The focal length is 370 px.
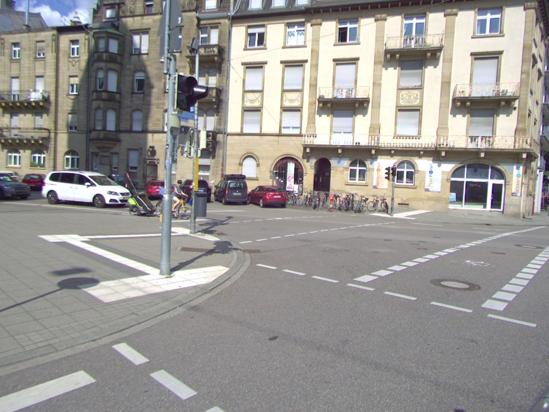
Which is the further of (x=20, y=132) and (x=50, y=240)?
(x=20, y=132)

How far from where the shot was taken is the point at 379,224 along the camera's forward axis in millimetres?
16518

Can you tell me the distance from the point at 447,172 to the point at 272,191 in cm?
1348

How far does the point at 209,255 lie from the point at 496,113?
88.6 ft

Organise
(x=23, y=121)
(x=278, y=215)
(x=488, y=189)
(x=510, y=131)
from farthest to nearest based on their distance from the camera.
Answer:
1. (x=23, y=121)
2. (x=488, y=189)
3. (x=510, y=131)
4. (x=278, y=215)

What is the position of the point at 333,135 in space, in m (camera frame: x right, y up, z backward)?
(4.85, 5.59, -30.53)

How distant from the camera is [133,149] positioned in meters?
35.4

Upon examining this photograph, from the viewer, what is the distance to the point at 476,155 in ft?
90.6

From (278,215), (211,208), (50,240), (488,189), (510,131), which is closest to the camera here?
(50,240)

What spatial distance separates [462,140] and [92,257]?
27364 mm

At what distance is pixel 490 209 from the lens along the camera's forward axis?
1082 inches

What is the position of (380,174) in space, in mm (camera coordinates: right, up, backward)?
(8313, 2356, -29414)

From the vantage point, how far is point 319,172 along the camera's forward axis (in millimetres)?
33281

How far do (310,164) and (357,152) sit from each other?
12.5 feet

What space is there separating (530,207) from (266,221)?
24759 millimetres

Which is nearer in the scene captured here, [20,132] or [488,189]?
[488,189]

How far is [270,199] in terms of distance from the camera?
2504 centimetres

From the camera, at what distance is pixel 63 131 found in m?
37.3

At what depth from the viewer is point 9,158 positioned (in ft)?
129

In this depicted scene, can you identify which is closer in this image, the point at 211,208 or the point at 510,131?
the point at 211,208

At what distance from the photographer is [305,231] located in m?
13.2

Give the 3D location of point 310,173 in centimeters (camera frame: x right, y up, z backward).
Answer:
(298, 256, -3086)

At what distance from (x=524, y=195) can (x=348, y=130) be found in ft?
47.1
